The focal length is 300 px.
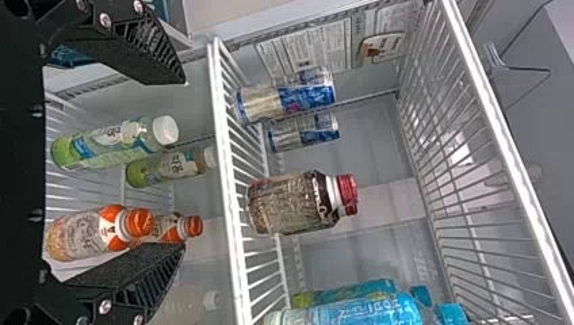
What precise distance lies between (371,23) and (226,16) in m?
0.205

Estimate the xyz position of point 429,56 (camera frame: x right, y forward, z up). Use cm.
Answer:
(19.7, 41.7, 15.0)

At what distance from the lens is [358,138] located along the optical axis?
658mm

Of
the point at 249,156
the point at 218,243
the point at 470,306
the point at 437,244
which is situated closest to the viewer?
the point at 249,156

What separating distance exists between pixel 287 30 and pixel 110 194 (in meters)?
0.416

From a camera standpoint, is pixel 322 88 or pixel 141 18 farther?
pixel 322 88

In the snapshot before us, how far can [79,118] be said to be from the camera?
49.0cm

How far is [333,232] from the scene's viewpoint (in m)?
0.615

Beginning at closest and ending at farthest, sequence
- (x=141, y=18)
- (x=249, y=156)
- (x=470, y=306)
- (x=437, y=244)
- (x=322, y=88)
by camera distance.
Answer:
1. (x=141, y=18)
2. (x=322, y=88)
3. (x=249, y=156)
4. (x=470, y=306)
5. (x=437, y=244)

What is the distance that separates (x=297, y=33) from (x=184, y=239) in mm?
391

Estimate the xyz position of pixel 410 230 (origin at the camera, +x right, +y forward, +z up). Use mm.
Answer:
(242, 594, -141)

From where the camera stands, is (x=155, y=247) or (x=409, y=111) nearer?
(x=155, y=247)

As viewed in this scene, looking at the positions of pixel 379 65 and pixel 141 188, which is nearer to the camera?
pixel 379 65

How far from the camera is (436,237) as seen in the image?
0.563 metres

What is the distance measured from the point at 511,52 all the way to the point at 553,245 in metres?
0.439

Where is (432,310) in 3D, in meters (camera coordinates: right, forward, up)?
(0.145, 0.300, -0.154)

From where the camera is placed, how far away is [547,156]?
0.496m

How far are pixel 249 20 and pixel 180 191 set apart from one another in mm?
459

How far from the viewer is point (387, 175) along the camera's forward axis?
628 mm

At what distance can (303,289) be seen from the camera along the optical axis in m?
0.593

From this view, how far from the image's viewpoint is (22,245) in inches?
3.05

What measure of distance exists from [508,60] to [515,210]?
285 mm

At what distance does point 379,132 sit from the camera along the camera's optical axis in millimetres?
652
